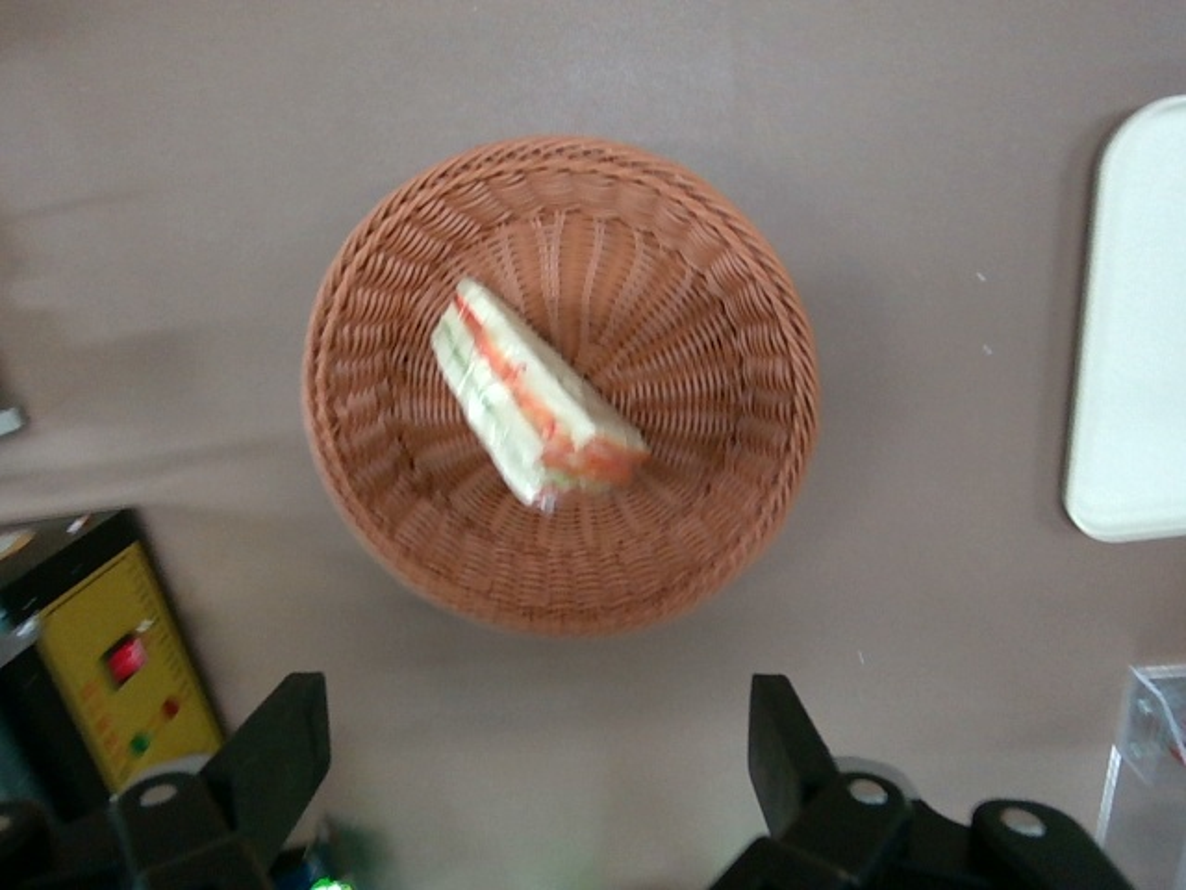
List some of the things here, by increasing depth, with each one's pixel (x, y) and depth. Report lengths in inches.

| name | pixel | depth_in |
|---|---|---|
| wrapped sandwich | [547, 432] | 13.5 |
| brown wicker basket | [673, 305] | 16.9 |
| yellow black control box | [100, 686] | 17.4 |
| white plastic tray | [1127, 442] | 18.0 |

